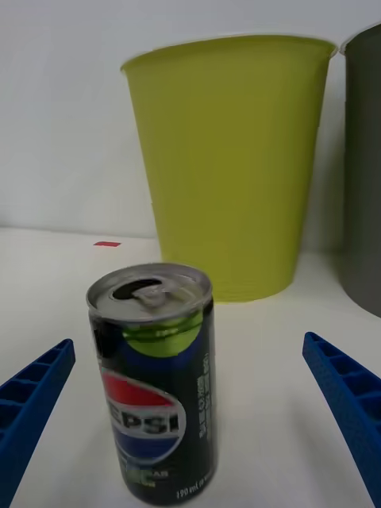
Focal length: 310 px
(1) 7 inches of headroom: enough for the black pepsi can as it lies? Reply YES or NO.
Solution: YES
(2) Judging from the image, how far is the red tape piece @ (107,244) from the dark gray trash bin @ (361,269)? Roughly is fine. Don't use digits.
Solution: fifteen inches
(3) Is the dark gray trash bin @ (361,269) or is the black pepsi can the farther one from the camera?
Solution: the dark gray trash bin
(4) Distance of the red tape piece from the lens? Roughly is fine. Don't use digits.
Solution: twenty-one inches
